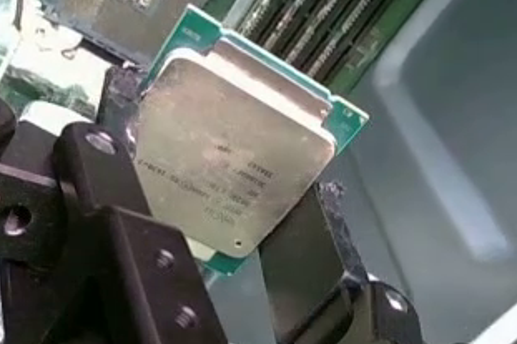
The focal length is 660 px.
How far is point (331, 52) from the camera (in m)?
0.248
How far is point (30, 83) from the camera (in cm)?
26.0
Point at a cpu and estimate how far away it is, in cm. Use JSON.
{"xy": [235, 158], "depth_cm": 14.5}
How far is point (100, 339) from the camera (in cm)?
8.3
